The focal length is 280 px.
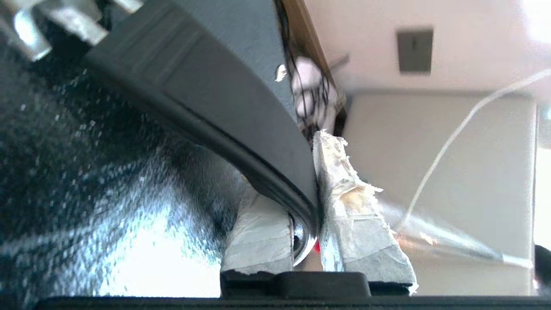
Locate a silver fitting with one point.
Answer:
(301, 240)

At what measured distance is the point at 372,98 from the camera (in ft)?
3.15

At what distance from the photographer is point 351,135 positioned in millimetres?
949

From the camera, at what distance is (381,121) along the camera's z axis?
0.92 meters
